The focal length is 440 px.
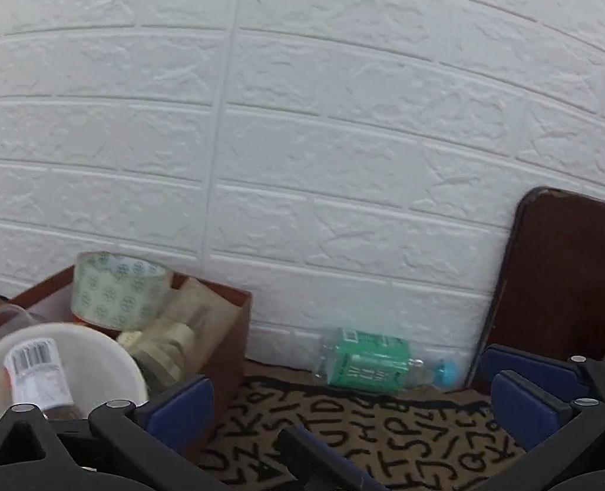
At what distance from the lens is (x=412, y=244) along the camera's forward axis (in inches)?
17.28

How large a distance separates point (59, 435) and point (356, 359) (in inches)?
14.40

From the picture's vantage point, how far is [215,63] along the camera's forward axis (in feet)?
1.288

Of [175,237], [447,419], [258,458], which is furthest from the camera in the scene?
[175,237]

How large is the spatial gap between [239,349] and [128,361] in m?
0.167

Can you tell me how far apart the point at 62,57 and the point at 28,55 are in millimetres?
53

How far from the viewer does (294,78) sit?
0.395 m

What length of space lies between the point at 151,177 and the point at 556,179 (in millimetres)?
422

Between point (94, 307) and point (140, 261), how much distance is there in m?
0.087

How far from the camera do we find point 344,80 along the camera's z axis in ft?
1.288

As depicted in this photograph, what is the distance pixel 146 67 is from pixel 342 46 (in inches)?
7.57

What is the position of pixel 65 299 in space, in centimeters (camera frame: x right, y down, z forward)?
(-22.8, 4.8, 37.5)

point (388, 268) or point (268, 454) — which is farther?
point (388, 268)

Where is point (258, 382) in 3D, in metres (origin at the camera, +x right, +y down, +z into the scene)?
(-0.046, 0.139, 0.434)

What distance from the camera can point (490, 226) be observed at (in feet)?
1.403

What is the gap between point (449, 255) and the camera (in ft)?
1.444

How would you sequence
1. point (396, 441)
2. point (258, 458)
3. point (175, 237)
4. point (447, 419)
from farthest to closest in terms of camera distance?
point (175, 237)
point (447, 419)
point (396, 441)
point (258, 458)

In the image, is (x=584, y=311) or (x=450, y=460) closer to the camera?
(x=450, y=460)

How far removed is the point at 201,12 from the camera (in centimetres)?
37.7

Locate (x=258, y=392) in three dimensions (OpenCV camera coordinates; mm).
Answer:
(-45, 144, 417)

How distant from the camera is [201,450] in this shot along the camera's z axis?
13.18 inches

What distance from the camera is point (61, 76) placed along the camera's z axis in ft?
1.311
